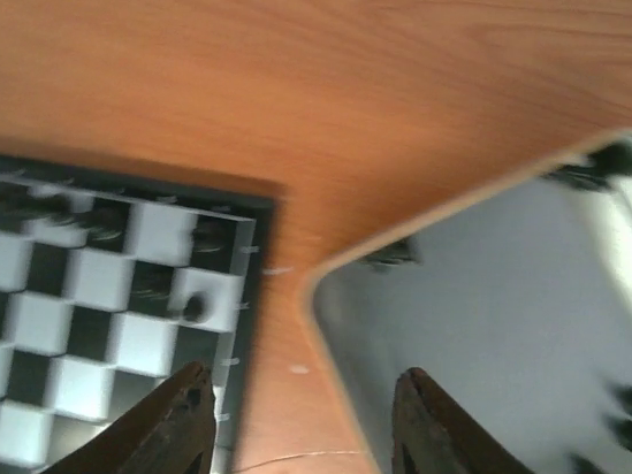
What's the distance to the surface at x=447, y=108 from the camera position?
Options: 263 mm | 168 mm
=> 263 mm
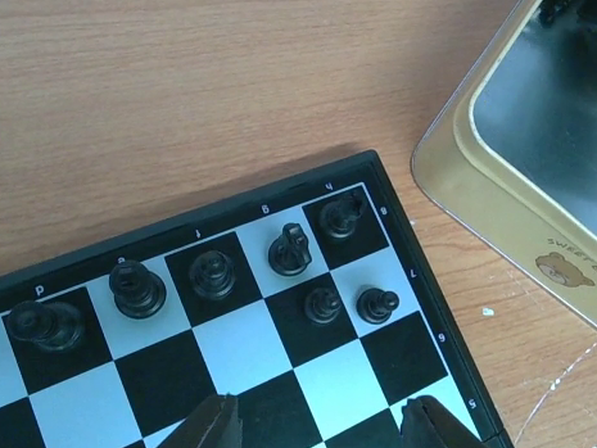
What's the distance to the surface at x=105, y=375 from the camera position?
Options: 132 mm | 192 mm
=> 192 mm
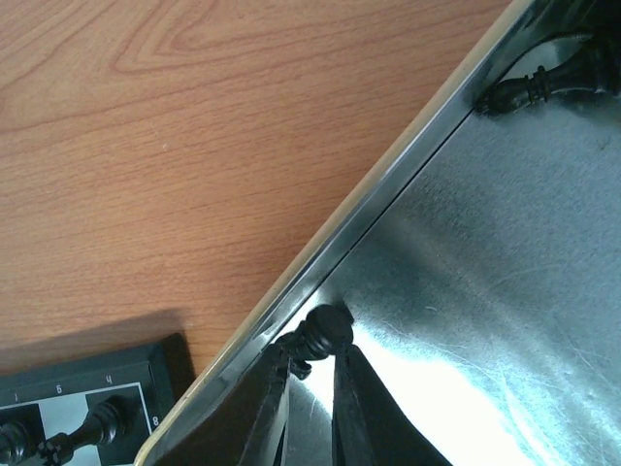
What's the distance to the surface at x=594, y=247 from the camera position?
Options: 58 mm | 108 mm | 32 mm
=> 108 mm
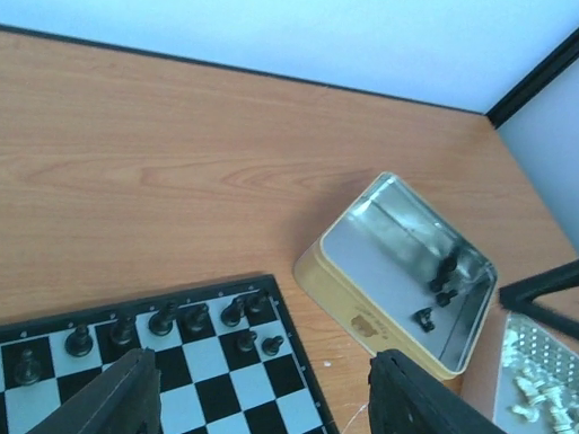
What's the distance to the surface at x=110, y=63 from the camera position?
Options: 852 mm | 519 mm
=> 519 mm
